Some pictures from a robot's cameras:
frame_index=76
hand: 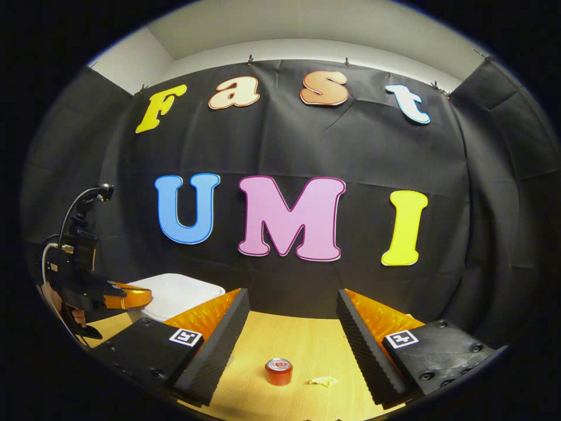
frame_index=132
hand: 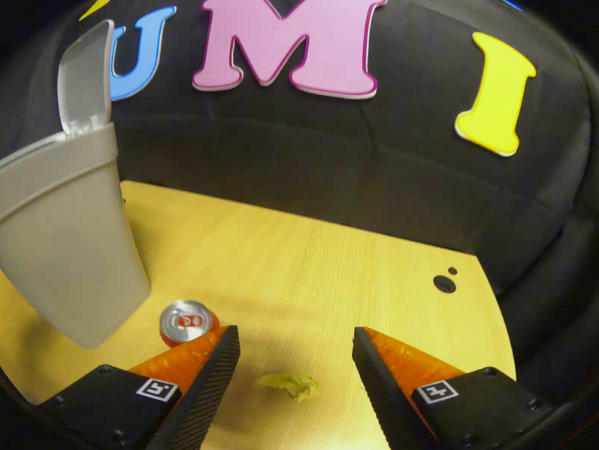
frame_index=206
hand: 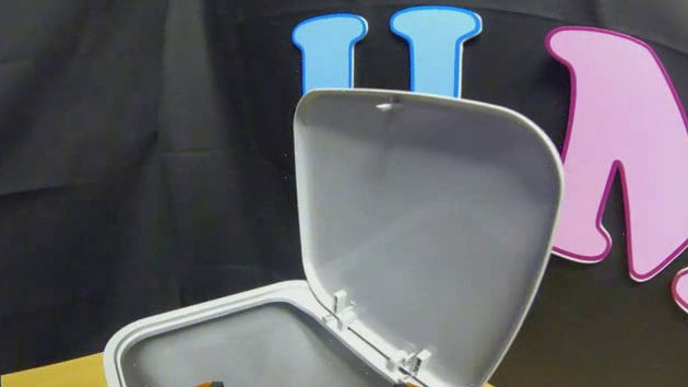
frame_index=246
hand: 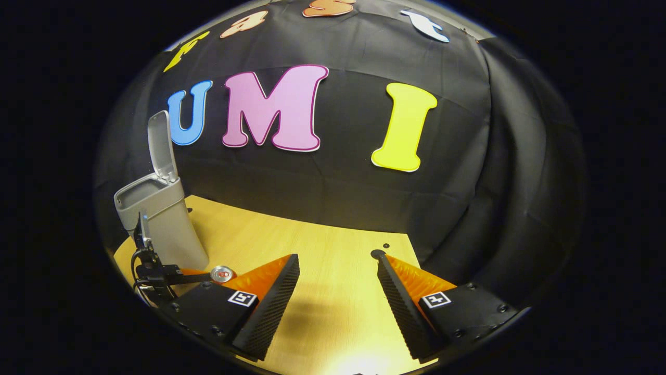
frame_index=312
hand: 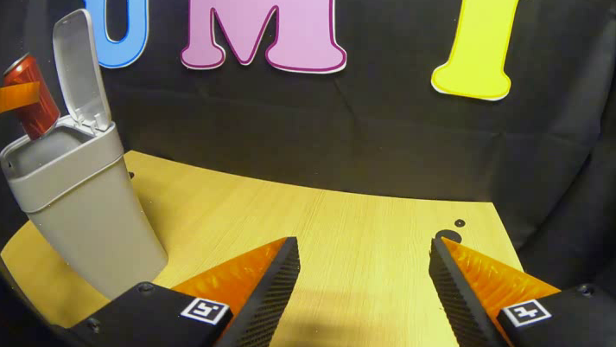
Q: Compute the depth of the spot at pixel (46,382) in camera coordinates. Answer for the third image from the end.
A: It's roughly 13.7 inches from the lens.
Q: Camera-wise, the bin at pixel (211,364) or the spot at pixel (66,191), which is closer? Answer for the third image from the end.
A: The bin at pixel (211,364) is closest.
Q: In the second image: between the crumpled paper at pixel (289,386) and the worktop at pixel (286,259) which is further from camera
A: I'd go with the worktop.
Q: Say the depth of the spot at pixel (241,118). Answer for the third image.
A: Somewhere near 28.4 inches.
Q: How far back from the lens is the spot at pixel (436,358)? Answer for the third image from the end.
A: About 7.7 inches from the camera.
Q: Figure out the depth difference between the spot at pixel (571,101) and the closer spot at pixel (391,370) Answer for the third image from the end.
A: Just about 3.6 inches.
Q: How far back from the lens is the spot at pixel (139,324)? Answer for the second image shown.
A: I'd say 10.3 inches.
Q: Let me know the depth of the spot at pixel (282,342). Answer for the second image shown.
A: About 11.2 inches.
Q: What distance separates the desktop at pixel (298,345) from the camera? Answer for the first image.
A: 18.2 inches, roughly.
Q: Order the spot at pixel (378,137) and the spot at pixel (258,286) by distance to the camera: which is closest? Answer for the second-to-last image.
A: The nearer one is the spot at pixel (258,286).
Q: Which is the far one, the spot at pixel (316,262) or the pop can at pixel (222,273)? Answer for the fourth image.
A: Probably the spot at pixel (316,262).
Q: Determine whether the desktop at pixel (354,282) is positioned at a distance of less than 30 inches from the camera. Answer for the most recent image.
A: yes
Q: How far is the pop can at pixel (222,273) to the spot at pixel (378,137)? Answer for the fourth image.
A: About 21.9 inches, straight-line.
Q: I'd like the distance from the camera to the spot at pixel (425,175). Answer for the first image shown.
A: Roughly 21.2 inches from the viewpoint.
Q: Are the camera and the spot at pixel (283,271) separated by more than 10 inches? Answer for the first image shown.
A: yes
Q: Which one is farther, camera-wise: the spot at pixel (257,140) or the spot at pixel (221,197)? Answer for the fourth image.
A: The spot at pixel (221,197) is the farther one.
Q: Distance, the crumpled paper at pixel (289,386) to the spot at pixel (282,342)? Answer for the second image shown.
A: It comes to 2.8 inches.
